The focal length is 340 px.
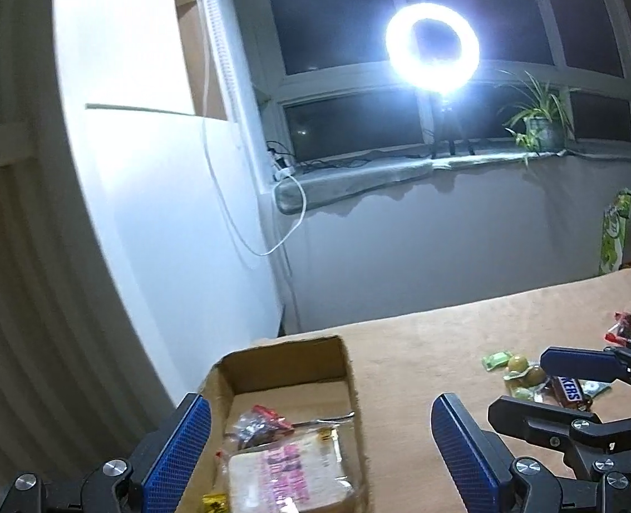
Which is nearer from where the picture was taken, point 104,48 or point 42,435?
point 42,435

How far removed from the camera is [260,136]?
1070 millimetres

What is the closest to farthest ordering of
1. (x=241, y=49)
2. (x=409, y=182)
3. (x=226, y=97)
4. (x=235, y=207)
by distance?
(x=235, y=207)
(x=226, y=97)
(x=409, y=182)
(x=241, y=49)

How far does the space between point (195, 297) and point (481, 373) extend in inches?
14.68

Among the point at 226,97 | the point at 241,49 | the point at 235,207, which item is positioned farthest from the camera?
the point at 241,49

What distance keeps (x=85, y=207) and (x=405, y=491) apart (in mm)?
358

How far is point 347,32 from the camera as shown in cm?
140.2

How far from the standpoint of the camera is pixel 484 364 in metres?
0.38

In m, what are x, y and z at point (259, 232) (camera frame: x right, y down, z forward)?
(-0.138, -0.060, 0.843)

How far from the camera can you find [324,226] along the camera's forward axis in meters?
0.91

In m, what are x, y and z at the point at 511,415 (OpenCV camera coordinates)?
(0.086, 0.066, 0.119)

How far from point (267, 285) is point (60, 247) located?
61.9cm

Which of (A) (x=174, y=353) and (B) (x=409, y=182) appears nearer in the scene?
(A) (x=174, y=353)

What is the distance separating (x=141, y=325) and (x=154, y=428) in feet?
0.40

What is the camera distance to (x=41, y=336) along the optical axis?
10.33 inches

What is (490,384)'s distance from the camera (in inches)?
13.45

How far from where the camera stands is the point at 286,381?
0.41m

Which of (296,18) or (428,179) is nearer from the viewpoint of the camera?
(428,179)

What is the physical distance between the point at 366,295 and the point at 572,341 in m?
0.64

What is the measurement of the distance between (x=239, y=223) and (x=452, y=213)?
0.57m

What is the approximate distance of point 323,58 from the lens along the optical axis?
4.744 feet

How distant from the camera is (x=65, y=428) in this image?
260 mm

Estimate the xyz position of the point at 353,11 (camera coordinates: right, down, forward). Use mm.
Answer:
(177, -1219, 1366)
